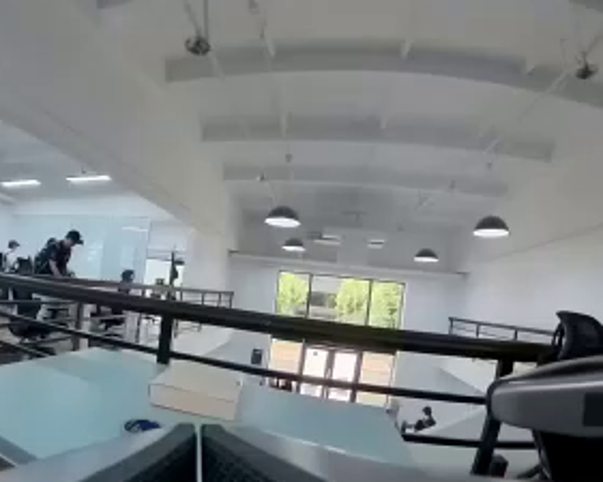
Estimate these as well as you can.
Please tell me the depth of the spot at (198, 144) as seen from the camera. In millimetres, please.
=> about 5059mm
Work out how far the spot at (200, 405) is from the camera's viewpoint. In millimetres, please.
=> about 736mm
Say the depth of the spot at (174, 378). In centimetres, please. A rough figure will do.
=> about 81cm
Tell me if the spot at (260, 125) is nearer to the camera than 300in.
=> yes
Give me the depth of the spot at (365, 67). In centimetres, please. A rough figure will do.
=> about 356cm
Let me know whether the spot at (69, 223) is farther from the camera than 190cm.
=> yes
